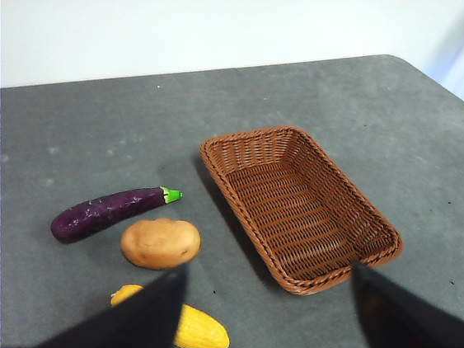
Q: Coming at the purple eggplant from the side opposite the gripper: is that from the left or right in the image?
A: Left
Q: What sign is the potato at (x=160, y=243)'s horizontal offset from centre if leftward counts as positive, positive or negative?
A: Positive
Q: If this photo were cropped to just its right half, would most of the potato survive the crop?
A: No
